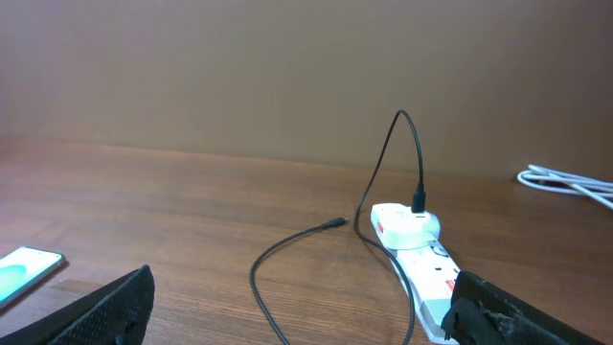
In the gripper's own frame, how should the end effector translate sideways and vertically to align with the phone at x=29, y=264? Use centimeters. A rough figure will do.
31 cm to the left and 17 cm down
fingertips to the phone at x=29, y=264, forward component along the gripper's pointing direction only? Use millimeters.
199 mm
